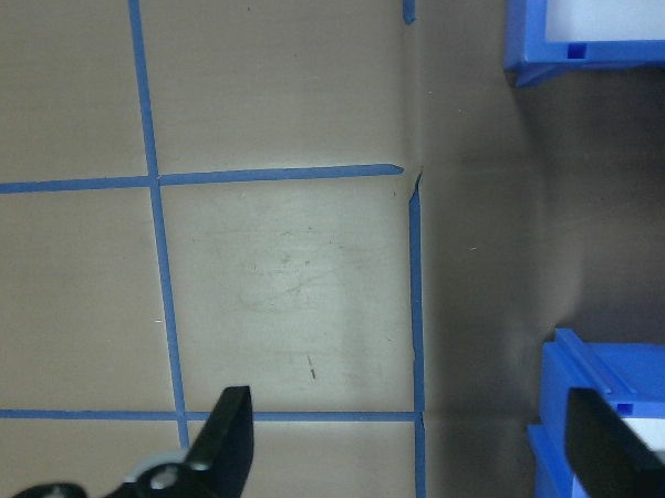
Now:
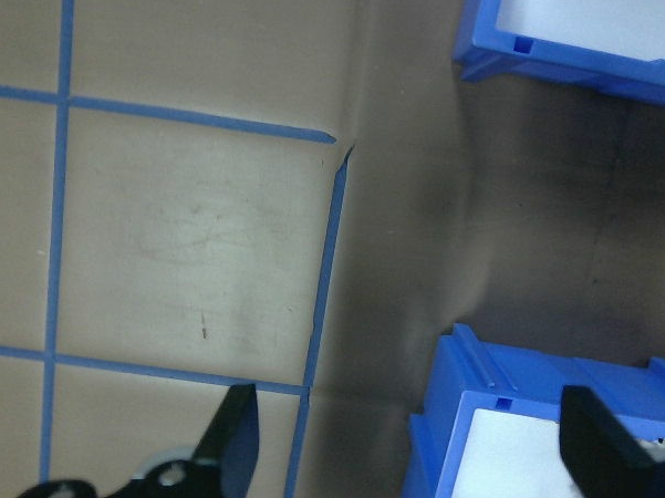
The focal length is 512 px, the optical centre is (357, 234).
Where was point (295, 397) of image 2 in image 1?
[410, 423]
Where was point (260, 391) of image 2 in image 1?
[375, 421]
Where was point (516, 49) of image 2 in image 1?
[570, 56]
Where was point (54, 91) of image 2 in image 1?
[145, 174]
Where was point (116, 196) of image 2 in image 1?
[213, 260]
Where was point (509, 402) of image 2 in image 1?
[630, 406]
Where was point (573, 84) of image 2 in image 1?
[635, 67]
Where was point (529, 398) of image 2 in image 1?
[652, 400]
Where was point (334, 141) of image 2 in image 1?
[402, 170]
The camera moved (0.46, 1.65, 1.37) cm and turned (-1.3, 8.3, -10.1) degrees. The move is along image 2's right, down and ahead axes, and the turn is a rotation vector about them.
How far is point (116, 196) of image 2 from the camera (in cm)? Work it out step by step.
In image 1: (213, 260)
Lens distortion: small
With the camera's turn undone = (213, 260) rotated by (1.3, -8.3, 10.1) degrees = (128, 216)
Parallax in y = 216 - 196 = 20 px
Pixels from centre = 216 - 234 = -18 px
Depth = (focal length × move down - pixels from centre × move ahead) / parallax = (512 × 1.65 - (-18) × 1.37) / 20 = (844.8 - (-24.66)) / 20 = 869.46 / 20 = 43.5 cm
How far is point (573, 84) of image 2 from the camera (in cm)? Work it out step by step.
In image 1: (635, 67)
Lens distortion: small
With the camera's turn undone = (635, 67) rotated by (1.3, -8.3, 10.1) degrees = (571, 108)
Parallax in y = 108 - 84 = 24 px
Pixels from centre = 108 - 234 = -126 px
Depth = (focal length × move down - pixels from centre × move ahead) / parallax = (512 × 1.65 - (-126) × 1.37) / 24 = (844.8 - (-172.62)) / 24 = 1017.42 / 24 = 42.4 cm
